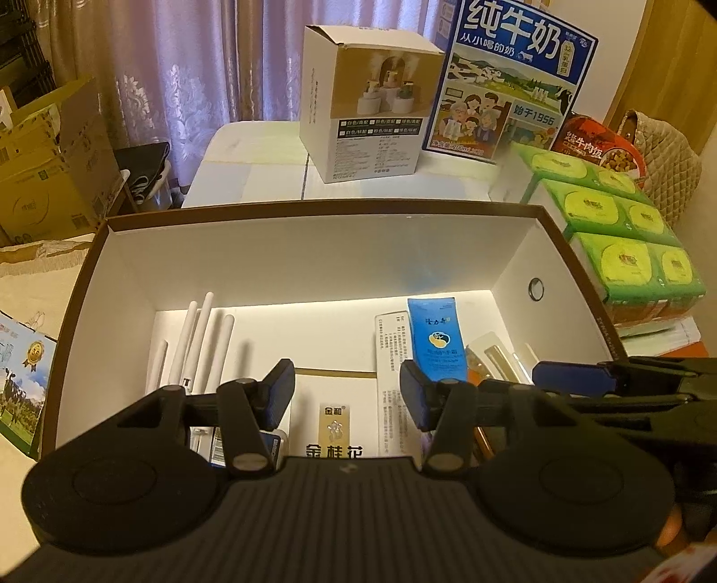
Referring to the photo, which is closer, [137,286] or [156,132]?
[137,286]

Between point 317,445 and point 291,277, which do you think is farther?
point 291,277

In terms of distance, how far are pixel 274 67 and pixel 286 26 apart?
178 mm

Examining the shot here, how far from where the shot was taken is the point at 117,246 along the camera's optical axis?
0.200m

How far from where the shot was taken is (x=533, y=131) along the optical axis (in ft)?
1.428

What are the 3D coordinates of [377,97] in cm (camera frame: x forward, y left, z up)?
(33.0, -3.1, 20.8)

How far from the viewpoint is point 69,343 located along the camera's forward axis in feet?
0.451

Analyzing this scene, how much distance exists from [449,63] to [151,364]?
50.0 centimetres

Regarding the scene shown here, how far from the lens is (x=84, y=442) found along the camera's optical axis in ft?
0.169

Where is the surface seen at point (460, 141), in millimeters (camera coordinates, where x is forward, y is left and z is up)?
(472, -175, 225)

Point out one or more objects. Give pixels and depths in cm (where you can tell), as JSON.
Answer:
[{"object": "long white medicine carton", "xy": [392, 359]}, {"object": "brown-rimmed white storage box", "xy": [314, 209], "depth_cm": 21.5}, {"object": "white humidifier carton", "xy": [363, 108], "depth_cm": 33.7}, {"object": "blue milk carton", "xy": [511, 81], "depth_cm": 37.6}, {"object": "blue hand-cream tube", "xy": [435, 334], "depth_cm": 28.0}]

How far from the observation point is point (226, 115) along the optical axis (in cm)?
125.2

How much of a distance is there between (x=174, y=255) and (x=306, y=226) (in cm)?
10.1

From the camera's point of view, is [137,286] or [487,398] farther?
[137,286]

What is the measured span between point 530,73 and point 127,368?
23.05 inches

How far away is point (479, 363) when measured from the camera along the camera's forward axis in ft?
0.839

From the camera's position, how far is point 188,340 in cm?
26.1

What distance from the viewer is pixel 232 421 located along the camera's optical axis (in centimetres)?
7.6
